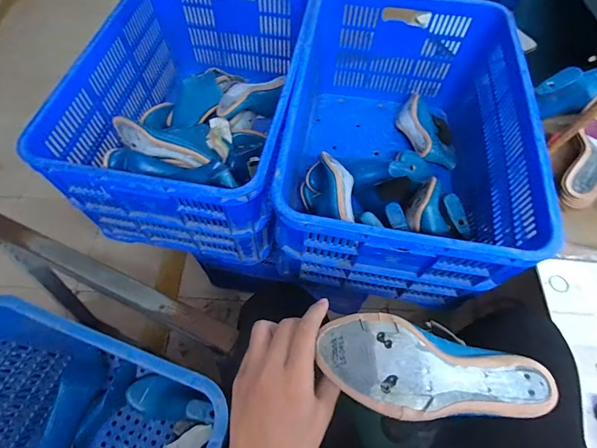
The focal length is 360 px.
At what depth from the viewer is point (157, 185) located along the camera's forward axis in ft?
1.82

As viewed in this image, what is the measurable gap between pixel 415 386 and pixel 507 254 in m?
0.28

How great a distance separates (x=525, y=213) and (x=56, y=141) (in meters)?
0.84

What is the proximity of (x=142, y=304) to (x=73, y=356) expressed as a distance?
0.29 metres

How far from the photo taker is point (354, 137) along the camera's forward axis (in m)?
0.99

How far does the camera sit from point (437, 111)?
1.02 meters

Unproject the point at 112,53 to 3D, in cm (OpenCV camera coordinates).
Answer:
(-40.8, -37.3, 74.1)

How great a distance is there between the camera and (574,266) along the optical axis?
25.70 inches

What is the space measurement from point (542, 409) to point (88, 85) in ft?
2.84

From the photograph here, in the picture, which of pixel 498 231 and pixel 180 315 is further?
pixel 498 231

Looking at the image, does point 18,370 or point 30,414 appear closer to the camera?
point 18,370

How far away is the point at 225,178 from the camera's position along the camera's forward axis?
620 mm

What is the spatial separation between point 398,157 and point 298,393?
68.9 cm

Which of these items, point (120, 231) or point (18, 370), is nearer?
point (18, 370)

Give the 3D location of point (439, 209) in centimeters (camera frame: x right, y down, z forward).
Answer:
(29.3, -3.3, 75.4)

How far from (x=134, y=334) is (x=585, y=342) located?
123.9 centimetres

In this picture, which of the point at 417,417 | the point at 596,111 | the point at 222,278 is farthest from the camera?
the point at 222,278

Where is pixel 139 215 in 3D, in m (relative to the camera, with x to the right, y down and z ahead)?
(-0.309, -0.018, 0.678)

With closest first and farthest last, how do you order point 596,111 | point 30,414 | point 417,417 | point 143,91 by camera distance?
point 417,417
point 596,111
point 30,414
point 143,91

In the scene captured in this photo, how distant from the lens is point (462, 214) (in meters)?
0.77

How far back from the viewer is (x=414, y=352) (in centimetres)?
33.5

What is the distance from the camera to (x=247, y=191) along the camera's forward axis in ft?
1.79

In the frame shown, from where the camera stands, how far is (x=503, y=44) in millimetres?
734
